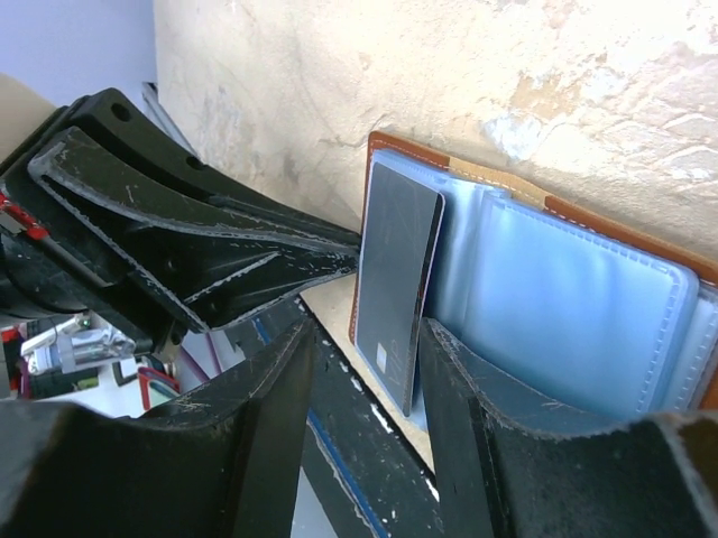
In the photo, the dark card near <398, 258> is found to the right of the gripper.
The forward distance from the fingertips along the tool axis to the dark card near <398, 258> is 0.023 metres.
